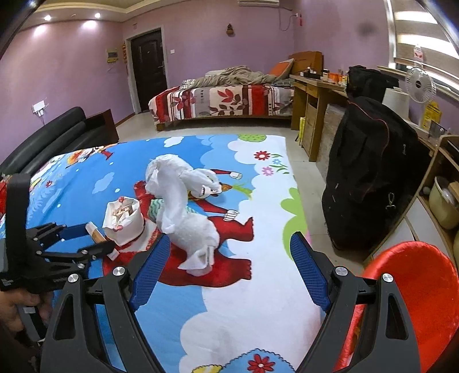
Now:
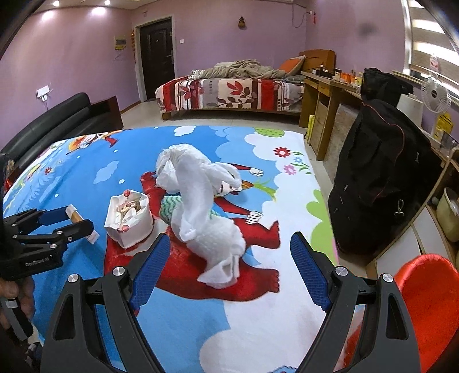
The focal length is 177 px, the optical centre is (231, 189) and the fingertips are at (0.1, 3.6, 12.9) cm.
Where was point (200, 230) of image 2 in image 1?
[178, 225]
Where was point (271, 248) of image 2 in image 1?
[245, 241]
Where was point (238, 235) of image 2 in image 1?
[211, 229]
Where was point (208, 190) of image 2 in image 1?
[184, 192]
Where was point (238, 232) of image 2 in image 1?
[211, 226]
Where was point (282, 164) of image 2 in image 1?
[261, 166]
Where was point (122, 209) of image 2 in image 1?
[117, 212]
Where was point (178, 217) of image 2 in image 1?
[161, 215]
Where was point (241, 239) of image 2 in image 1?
[214, 232]
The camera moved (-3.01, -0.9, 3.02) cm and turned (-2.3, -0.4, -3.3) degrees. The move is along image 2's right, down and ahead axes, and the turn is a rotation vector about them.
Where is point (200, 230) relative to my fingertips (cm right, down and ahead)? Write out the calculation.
In image 1: (178, 225)
Lens distortion: too large to triangulate
Estimated depth ≈ 15.2 cm
Right of the camera = (x − centre x) × depth ÷ focal length = (200 − 231) × 15.2 ÷ 177 = -2.7 cm
Down from the camera = (y − centre y) × depth ÷ focal length = (230 − 189) × 15.2 ÷ 177 = 3.5 cm
Offset = (right, down, depth) − fingertips = (-2.7, 3.5, 15.2) − (0.1, 3.6, 12.9) = (-2.8, -0.1, 2.3) cm
Would closing now pinch that exact spot? no
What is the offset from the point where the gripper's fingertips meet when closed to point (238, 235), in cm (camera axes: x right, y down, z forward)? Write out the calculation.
In image 1: (211, 229)
Lens distortion: small
Corrected for the turn = (211, 229) rotated by (2.3, 0.4, 3.3) degrees = (210, 220)
Shift in x = 210 − 238 = -28 px
Pixels from centre = 210 − 231 = -21 px
Depth = (focal length × move right − pixels from centre × move ahead) ÷ shift = (177 × (-3.01) − (-21) × 3.02) ÷ (-28) = (-532.77 − (-63.42)) ÷ (-28) = -469.35 ÷ (-28) = 16.8 cm
Right of the camera = (x − centre x) × depth ÷ focal length = (238 − 231) × 16.8 ÷ 177 = 0.7 cm
Down from the camera = (y − centre y) × depth ÷ focal length = (235 − 189) × 16.8 ÷ 177 = 4.4 cm
Offset = (right, down, depth) − fingertips = (0.7, 4.4, 16.8) − (0.1, 3.6, 12.9) = (0.6, 0.8, 3.9) cm
Would closing now pinch that exact spot? no
